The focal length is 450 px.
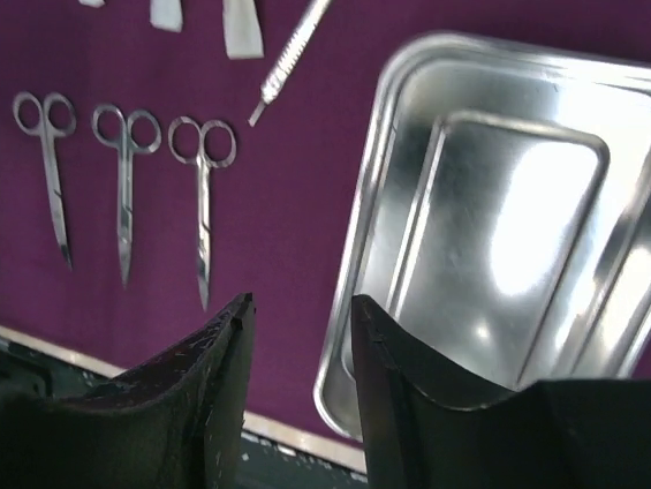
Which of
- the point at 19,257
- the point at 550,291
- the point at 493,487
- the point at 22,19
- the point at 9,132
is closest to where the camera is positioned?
the point at 493,487

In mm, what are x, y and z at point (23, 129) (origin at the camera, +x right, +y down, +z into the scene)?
(-222, -84, 323)

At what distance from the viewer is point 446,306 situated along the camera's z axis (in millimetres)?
293

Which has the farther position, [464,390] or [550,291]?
[550,291]

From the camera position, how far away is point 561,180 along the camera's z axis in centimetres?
25.4

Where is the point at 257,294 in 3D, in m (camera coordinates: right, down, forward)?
(-0.049, 0.036, 0.323)

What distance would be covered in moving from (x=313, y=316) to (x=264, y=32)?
18.6cm

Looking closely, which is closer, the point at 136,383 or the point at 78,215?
the point at 136,383

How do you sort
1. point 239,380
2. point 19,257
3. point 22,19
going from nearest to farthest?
1. point 239,380
2. point 22,19
3. point 19,257

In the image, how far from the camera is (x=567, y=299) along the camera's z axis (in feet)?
0.90

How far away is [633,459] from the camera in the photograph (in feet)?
0.10

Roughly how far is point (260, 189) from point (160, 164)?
0.245 ft

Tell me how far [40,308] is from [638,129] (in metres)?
0.45

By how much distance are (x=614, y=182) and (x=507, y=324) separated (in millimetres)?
103

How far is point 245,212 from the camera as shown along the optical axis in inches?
12.04

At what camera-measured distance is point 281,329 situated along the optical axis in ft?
1.07

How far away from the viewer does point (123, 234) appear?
33.3cm

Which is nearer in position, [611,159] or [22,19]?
[611,159]

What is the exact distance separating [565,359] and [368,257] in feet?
0.45

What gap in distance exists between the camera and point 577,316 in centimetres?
27.5

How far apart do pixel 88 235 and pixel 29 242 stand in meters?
0.06

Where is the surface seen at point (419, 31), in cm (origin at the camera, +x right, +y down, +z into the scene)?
(5.2, -11.7, 24.7)

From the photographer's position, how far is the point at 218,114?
0.945ft
